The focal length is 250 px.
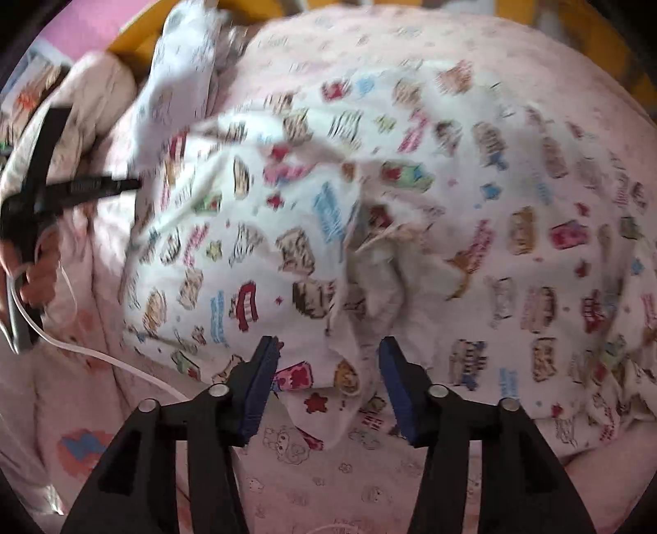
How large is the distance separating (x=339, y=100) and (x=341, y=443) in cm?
25.2

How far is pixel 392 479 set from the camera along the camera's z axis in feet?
0.443

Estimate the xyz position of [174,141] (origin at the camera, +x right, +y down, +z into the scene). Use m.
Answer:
(-0.156, -0.132, 0.189)

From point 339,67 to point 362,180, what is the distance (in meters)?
0.135

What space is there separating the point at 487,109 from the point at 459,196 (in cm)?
7.5

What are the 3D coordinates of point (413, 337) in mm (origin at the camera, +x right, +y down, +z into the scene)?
(51, 39, 140)

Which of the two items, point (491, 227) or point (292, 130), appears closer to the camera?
point (491, 227)

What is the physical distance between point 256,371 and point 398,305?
92 millimetres

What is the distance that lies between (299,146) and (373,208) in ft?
0.244

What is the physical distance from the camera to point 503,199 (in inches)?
4.98

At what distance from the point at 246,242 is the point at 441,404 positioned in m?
0.150

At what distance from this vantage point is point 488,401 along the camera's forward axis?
0.388 ft

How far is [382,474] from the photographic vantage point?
138 mm

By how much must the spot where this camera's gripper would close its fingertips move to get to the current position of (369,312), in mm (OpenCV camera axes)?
(23, -13, 16)

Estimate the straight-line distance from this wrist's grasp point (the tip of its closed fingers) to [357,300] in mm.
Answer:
31

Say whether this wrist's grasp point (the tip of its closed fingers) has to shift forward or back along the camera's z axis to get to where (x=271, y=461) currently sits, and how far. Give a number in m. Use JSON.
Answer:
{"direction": "forward", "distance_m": 0.027}

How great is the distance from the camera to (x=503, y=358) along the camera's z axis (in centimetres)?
12.0

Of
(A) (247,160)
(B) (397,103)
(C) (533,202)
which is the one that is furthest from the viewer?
(A) (247,160)

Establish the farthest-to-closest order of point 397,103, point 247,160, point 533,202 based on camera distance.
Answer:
1. point 247,160
2. point 397,103
3. point 533,202

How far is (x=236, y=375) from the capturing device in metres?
0.081

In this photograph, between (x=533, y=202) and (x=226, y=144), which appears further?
(x=226, y=144)

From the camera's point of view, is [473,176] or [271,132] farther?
[271,132]

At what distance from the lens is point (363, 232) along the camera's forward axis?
0.480ft

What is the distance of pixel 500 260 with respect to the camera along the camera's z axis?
0.421 feet

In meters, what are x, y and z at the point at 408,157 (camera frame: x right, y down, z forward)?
(0.052, -0.075, 0.144)

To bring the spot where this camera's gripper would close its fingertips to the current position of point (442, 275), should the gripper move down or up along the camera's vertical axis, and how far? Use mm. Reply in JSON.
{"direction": "up", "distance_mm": 35}

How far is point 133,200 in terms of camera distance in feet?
0.713
